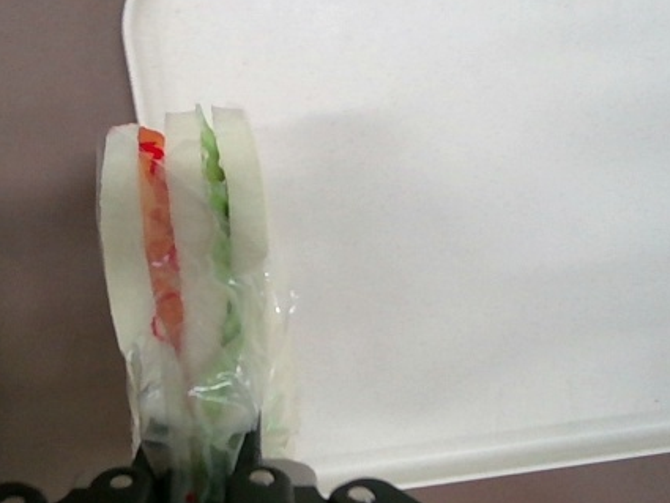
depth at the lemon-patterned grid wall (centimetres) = not in frame
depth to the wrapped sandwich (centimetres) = 14.4
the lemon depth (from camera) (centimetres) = no lemon in view
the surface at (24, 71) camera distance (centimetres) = 24.9
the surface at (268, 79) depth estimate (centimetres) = 26.2
